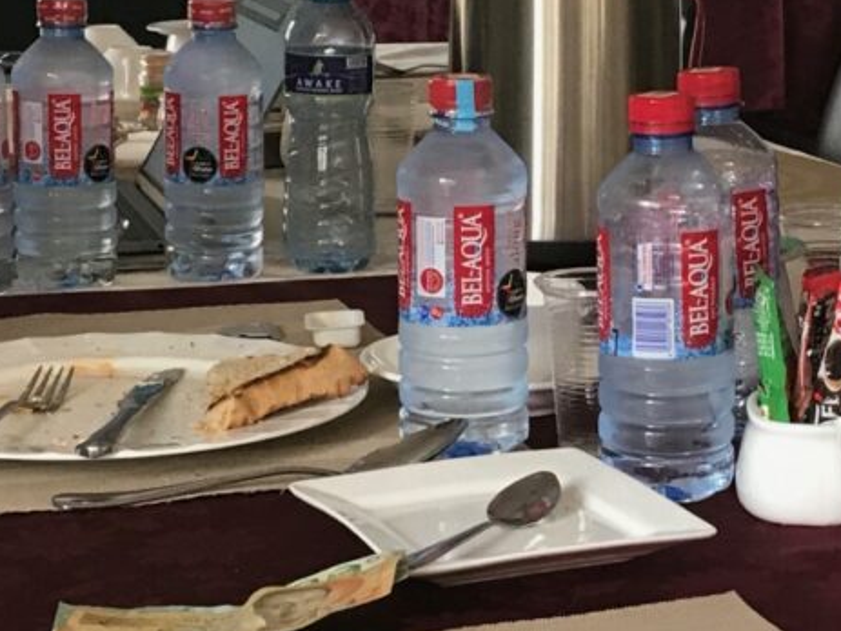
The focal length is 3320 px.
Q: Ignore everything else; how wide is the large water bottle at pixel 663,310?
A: Roughly 0.06 meters.
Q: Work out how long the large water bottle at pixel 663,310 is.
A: Probably 0.20 meters.
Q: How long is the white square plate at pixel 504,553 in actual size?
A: It measures roughly 0.20 meters.
